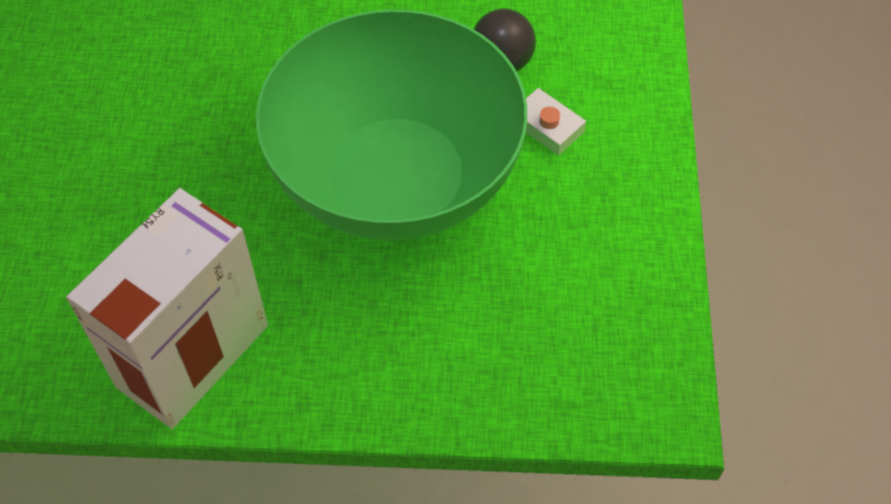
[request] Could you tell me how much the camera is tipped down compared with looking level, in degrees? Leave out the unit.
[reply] 58
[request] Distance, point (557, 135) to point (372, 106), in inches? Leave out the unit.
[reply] 7
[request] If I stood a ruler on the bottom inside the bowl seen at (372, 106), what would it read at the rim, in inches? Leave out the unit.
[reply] 4
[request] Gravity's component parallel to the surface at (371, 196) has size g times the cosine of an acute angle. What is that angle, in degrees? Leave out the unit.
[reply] 90
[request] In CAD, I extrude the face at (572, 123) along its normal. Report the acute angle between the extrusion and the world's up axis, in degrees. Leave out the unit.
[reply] 1
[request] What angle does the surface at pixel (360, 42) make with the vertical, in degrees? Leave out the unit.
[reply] 20
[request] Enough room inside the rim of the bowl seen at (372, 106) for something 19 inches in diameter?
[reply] No.
